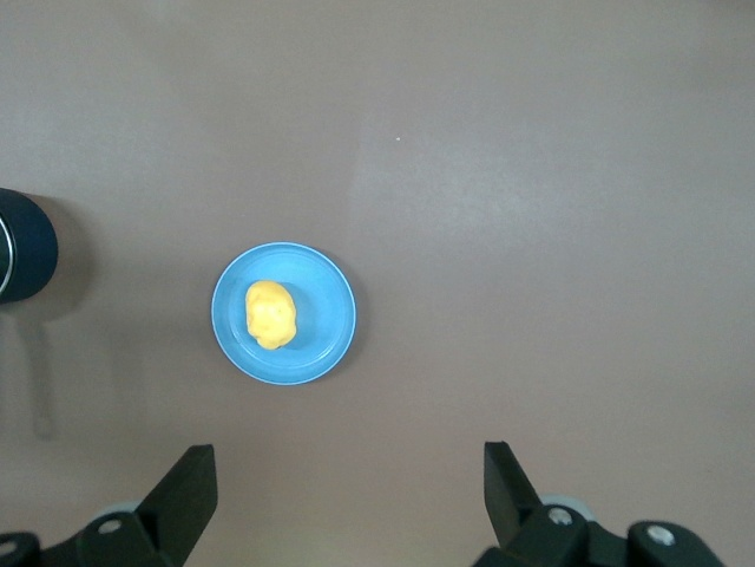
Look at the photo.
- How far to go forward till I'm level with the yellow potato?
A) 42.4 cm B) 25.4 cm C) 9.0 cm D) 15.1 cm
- A
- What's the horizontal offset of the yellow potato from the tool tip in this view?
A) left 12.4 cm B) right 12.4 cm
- A
